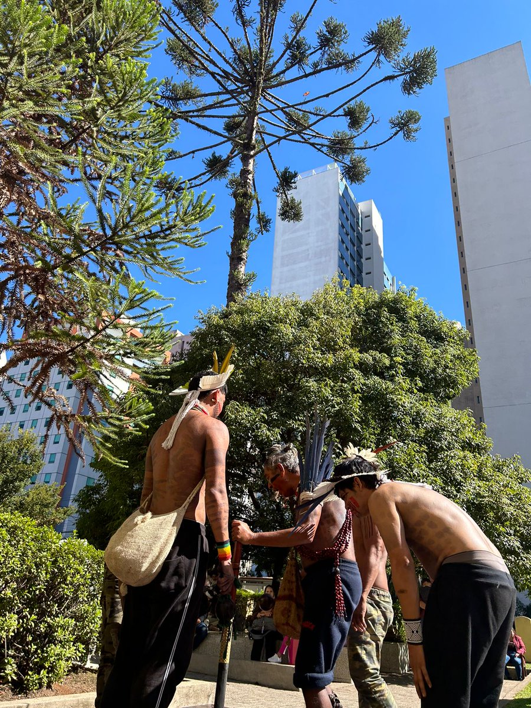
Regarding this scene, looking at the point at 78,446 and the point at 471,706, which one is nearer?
the point at 471,706

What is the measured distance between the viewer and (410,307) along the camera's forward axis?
14.2 m

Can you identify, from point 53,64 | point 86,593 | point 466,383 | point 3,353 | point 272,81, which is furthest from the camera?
point 272,81

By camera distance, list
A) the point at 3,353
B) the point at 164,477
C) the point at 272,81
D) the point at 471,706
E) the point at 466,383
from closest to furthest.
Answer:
the point at 471,706
the point at 164,477
the point at 3,353
the point at 466,383
the point at 272,81

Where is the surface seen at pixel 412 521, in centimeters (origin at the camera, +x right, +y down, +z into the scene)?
(67, 76, 238)

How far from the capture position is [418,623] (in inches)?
87.5

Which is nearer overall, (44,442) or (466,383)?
(44,442)

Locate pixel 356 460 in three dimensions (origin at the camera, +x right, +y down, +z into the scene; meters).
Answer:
(0.50, 0.59, 2.92)

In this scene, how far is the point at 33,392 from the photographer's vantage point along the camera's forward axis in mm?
5875

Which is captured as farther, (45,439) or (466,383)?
(466,383)

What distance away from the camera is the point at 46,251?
5.52 metres

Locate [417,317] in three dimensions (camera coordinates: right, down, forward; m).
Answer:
(4.18, -1.02, 14.47)

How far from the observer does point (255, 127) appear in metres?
14.5

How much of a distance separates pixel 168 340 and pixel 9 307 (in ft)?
5.80

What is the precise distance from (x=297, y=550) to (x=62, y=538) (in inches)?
90.6

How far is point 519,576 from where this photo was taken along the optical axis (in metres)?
10.6

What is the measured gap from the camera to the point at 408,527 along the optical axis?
94.1 inches

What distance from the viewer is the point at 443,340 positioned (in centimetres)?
1425

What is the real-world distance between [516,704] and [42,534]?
4748mm

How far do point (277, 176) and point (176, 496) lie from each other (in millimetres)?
14355

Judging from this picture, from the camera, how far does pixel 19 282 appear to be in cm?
563

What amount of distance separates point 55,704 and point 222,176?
1651cm

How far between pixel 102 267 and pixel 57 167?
1.10 metres
